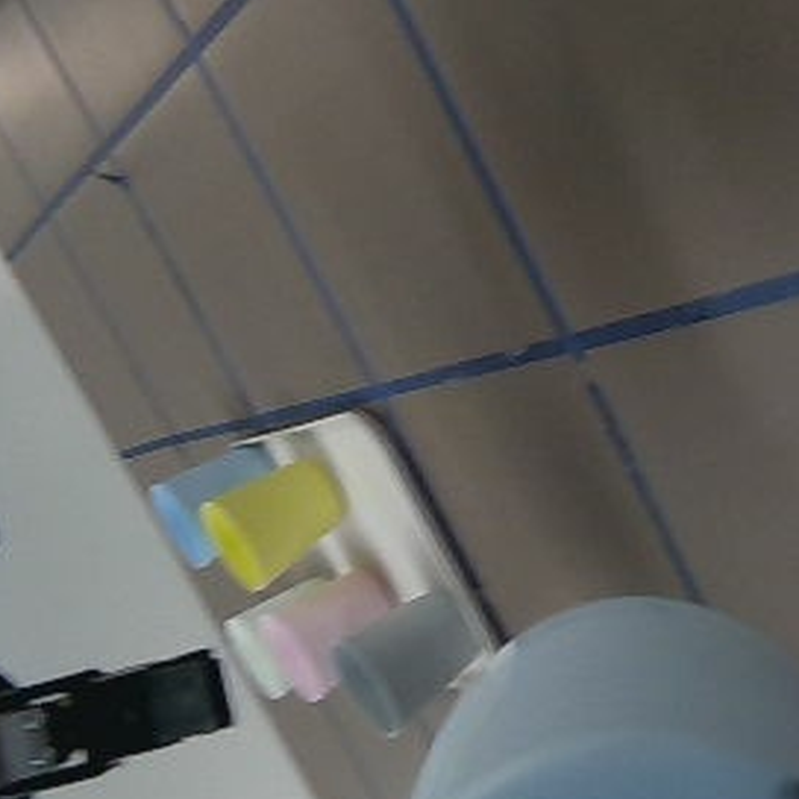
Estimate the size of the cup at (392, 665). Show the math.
Actual size ≈ 9.4 cm
Edge pixels: (357, 699), (457, 604)
Apparent size = √((457 - 357)² + (699 - 604)²) = 138 px
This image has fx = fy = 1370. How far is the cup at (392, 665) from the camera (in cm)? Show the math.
Depth = focal length · actual size / apparent size = 1370 · 9.4 / 138 = 93.3 cm
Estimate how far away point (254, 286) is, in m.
0.95
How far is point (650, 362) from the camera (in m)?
0.63
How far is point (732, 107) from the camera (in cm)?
50.5
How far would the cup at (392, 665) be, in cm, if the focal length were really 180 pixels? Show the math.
Depth = focal length · actual size / apparent size = 180 · 9.4 / 138 = 12.3 cm
